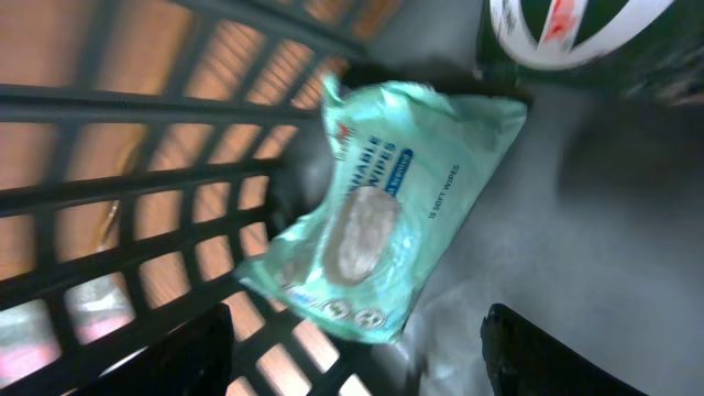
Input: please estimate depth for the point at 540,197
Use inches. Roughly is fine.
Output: It's 5 inches away.
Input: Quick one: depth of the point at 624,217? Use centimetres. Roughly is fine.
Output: I'd estimate 12 centimetres.
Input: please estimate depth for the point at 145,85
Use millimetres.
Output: 90 millimetres or so.
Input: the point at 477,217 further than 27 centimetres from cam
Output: no
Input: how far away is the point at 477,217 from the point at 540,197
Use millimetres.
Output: Best guess: 24 millimetres.
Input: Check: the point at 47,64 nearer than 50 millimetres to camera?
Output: no
